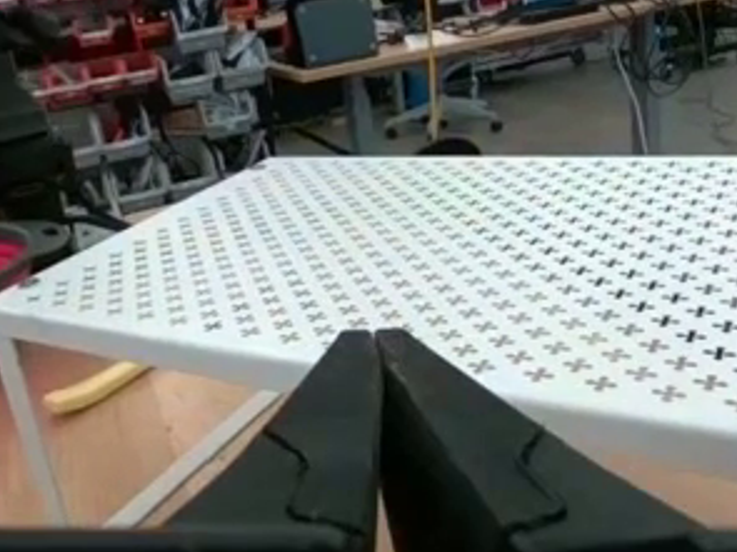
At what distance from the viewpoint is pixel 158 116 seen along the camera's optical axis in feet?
7.59

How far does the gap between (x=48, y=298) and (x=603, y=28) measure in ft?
8.38

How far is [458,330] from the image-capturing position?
252mm

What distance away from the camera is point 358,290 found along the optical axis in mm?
289

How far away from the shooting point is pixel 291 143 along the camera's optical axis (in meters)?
3.85

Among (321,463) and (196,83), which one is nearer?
(321,463)

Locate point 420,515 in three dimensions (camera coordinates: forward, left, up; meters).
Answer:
(0.081, -0.005, -0.023)

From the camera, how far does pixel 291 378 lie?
0.25 metres

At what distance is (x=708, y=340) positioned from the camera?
229mm

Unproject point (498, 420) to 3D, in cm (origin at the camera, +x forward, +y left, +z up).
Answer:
(7.8, -1.2, -1.3)

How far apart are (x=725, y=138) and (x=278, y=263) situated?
3755 millimetres

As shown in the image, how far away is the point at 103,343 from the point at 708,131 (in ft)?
12.83

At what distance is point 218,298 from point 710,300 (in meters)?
0.16

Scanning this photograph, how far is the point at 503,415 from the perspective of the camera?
80 mm

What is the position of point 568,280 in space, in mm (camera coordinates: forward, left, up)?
(275, -65, -1)

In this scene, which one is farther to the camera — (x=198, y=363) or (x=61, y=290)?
(x=61, y=290)

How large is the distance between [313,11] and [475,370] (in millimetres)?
2188

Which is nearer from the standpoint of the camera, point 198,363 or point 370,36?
point 198,363

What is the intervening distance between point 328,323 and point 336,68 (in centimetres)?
211.8

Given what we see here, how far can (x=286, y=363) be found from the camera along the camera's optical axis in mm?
248

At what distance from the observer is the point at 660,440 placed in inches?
7.85

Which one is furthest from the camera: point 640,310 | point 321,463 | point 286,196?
point 286,196

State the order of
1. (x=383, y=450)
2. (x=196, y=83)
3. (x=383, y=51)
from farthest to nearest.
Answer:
(x=383, y=51)
(x=196, y=83)
(x=383, y=450)
